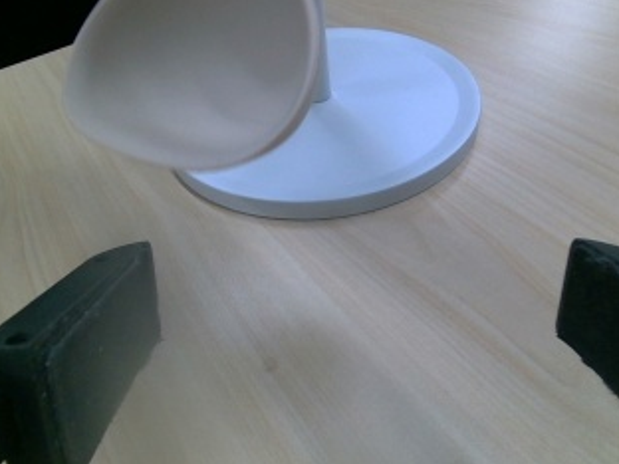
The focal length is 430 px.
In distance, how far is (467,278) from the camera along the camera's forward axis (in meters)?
0.19

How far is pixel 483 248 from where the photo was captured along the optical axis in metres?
0.20

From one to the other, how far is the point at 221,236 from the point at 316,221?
0.165ft

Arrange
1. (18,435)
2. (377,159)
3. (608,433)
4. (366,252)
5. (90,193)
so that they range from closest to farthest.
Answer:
(18,435) → (608,433) → (366,252) → (377,159) → (90,193)

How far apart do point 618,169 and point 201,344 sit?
9.21 inches

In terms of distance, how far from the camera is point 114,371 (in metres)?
0.08

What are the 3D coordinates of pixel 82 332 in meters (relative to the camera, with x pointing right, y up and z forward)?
(-0.035, -0.016, 0.067)

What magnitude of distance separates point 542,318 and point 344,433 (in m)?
0.09

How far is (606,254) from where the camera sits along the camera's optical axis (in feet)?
0.26

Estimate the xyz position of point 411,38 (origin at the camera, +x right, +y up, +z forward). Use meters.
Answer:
(0.079, 0.150, 0.331)

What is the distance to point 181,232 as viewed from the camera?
0.23 m

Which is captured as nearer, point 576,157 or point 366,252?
point 366,252

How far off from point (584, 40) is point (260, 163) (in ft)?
0.92

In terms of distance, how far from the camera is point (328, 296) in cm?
19.3

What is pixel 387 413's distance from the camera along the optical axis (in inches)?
6.15

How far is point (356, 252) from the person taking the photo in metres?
0.21

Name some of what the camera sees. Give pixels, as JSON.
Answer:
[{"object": "bowl", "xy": [191, 76]}]

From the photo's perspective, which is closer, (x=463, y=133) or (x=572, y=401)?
(x=572, y=401)
